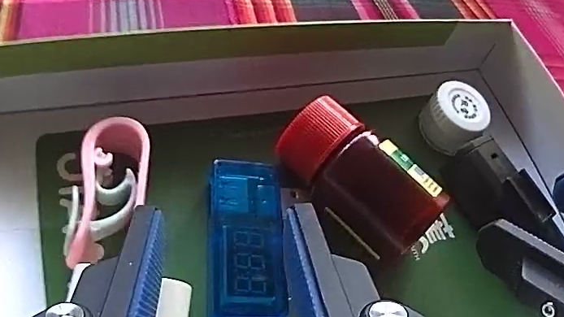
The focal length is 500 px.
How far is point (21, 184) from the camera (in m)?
0.158
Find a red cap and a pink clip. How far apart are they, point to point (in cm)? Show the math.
Red cap: pixel (323, 126), depth ≈ 15.8 cm
Pink clip: pixel (110, 137), depth ≈ 15.9 cm
Difference across the image ≈ 6.9 cm
Depth difference = 15.9 - 15.8 = 0.1 cm
Total distance = √(difference across the image² + depth difference²) = √(6.9² + 0.1²) = 6.9 cm
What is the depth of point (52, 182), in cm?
16.1
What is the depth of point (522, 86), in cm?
20.4
